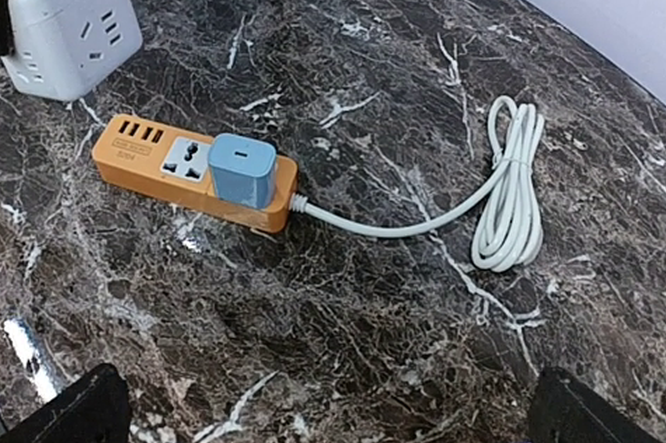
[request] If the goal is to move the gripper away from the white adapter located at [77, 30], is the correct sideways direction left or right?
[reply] right
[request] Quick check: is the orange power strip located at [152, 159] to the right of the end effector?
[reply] no
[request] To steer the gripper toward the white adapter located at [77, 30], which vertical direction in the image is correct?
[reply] up
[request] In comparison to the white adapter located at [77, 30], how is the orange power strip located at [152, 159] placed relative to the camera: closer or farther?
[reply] farther
